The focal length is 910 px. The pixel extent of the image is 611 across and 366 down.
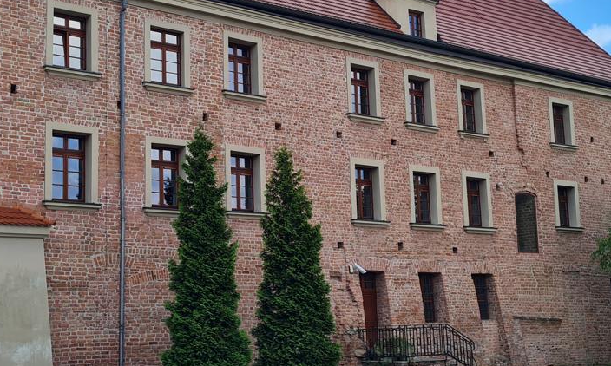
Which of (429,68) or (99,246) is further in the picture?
(429,68)

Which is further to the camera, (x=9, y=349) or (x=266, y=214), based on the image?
(x=266, y=214)

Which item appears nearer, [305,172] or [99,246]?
[99,246]

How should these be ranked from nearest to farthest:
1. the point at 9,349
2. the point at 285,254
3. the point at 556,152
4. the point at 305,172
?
the point at 9,349 < the point at 285,254 < the point at 305,172 < the point at 556,152

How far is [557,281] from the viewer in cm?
2740

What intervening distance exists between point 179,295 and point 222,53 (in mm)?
6489

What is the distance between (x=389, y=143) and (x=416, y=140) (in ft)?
3.25

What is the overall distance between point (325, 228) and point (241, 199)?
2403 mm

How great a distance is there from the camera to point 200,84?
828 inches

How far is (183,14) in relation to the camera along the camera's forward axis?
69.0ft

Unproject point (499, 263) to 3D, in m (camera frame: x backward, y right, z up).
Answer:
(-26.11, 5.50, -2.28)

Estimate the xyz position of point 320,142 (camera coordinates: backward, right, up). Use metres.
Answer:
(-23.07, 0.38, 1.02)

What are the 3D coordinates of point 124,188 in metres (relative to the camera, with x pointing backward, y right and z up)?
(-19.34, -3.89, -0.12)

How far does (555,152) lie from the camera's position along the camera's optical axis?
28.2 meters

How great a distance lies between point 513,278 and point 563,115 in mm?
5979

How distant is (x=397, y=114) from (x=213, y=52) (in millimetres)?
5928

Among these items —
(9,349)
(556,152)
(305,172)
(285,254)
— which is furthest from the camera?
(556,152)

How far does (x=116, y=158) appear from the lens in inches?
765

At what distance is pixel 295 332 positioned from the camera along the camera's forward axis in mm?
18721

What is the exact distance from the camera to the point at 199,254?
18.0 meters

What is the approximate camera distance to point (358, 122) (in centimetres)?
2395

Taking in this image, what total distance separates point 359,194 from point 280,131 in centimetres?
297

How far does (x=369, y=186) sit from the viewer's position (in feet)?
79.2
